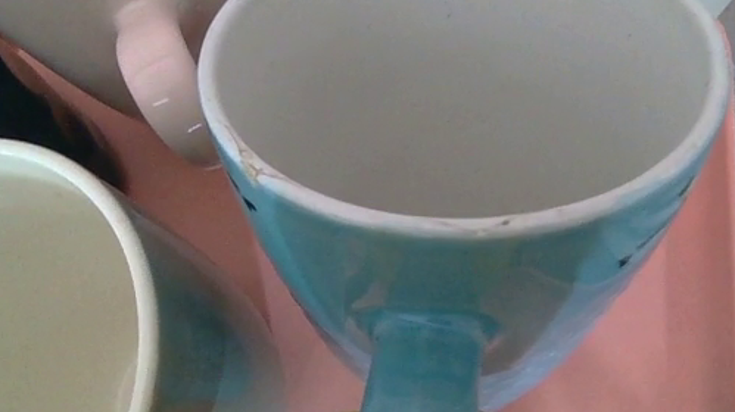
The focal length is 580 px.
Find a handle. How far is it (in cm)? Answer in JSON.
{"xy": [156, 61], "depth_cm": 11.8}
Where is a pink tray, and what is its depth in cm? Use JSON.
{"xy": [653, 395], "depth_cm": 16.9}
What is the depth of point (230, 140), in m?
0.078
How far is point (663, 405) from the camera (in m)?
0.168
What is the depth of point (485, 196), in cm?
14.0
